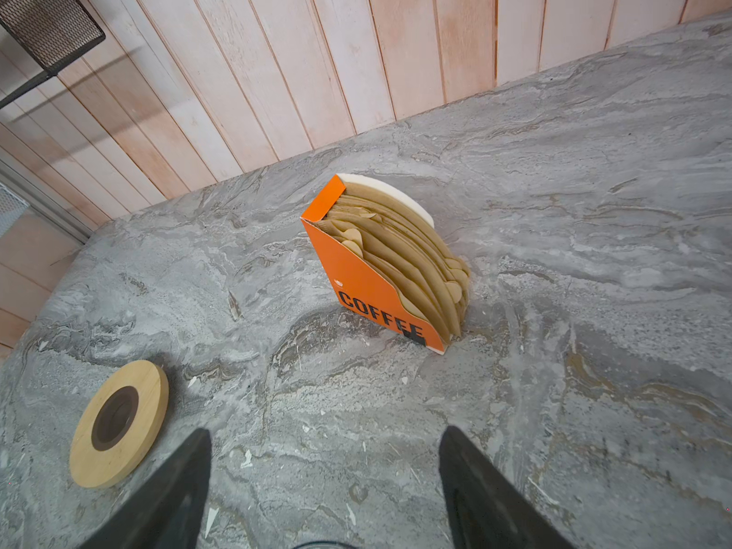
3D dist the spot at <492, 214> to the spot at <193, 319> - 38.0 centimetres
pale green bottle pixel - not in this picture
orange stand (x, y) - <363, 285>
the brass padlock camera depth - can't see any brass padlock
